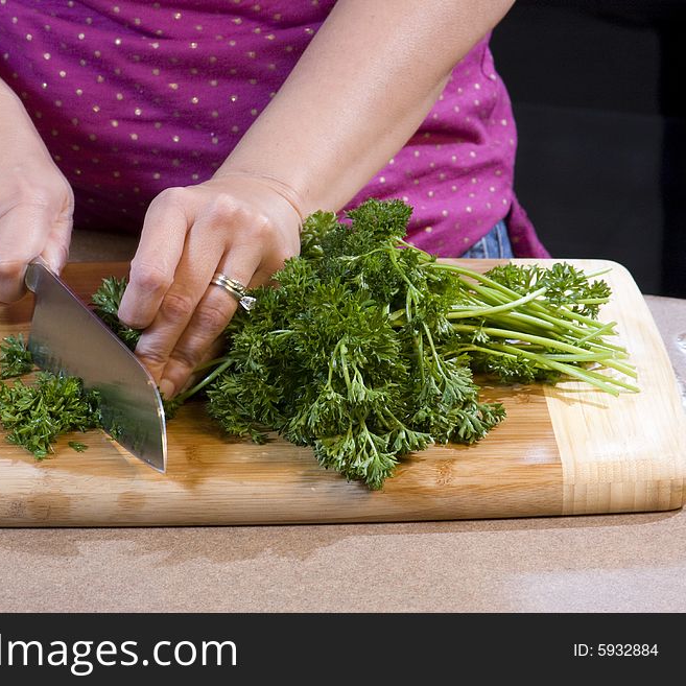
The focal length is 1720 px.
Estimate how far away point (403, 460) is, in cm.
92.1
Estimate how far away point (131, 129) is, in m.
1.055
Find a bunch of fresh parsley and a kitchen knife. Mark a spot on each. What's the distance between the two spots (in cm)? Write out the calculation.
Bunch of fresh parsley: pixel (394, 346), depth ≈ 88.9 cm
Kitchen knife: pixel (96, 364), depth ≈ 92.5 cm
Offset in the image plane ≈ 15.7 cm
Depth offset = 92.5 − 88.9 = 3.6 cm
Distance = √(offset in the image plane² + depth offset²) = √(15.7² + 3.6²) = 16.1 cm
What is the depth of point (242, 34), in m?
1.027
